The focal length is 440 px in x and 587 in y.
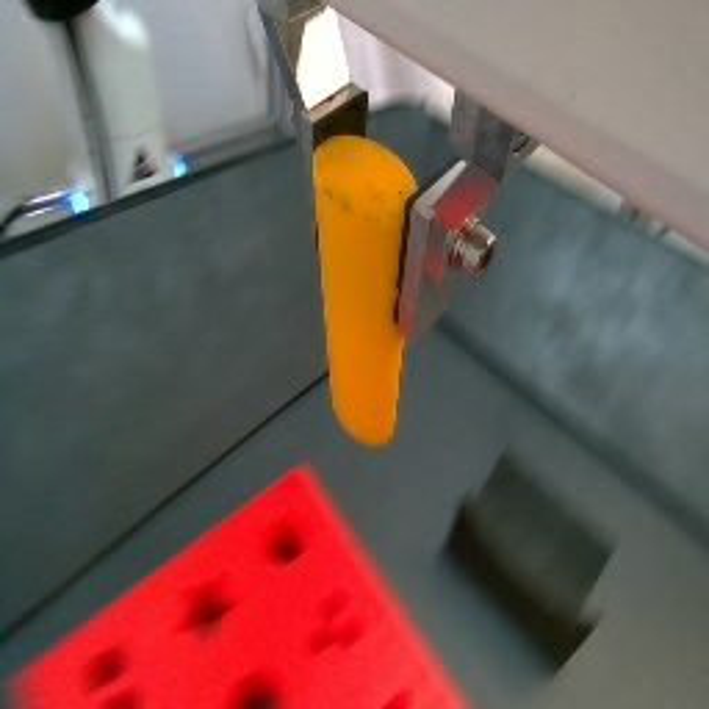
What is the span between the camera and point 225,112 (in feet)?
3.263

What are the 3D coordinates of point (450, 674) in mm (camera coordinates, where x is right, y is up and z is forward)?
(87, -199, 360)

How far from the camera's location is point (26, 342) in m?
0.361

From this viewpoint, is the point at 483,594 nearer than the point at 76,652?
No

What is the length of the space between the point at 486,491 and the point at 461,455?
0.048 meters

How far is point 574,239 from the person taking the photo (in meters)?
0.558

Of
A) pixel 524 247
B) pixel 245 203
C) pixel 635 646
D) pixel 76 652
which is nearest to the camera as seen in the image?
pixel 76 652

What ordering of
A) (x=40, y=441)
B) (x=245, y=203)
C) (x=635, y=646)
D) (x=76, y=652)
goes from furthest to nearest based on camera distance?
(x=245, y=203) > (x=635, y=646) > (x=40, y=441) > (x=76, y=652)

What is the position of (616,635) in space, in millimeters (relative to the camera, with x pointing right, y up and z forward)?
(247, -191, 392)

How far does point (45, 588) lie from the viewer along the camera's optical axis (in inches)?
14.10

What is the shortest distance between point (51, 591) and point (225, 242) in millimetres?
290

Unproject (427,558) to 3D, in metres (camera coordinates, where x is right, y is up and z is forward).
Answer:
(0.079, -0.146, 0.419)

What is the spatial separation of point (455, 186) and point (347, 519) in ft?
1.185

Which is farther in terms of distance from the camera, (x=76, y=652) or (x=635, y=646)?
(x=635, y=646)

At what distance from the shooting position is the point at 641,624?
15.76 inches

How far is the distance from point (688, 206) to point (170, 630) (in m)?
0.348

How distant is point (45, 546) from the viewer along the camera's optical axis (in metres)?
0.360

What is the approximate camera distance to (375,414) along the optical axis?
17.6cm

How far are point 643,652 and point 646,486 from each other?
0.498 feet

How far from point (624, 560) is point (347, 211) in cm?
46.6

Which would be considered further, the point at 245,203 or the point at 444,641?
the point at 245,203

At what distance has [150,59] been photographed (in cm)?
54.9

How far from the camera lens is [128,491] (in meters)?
0.400
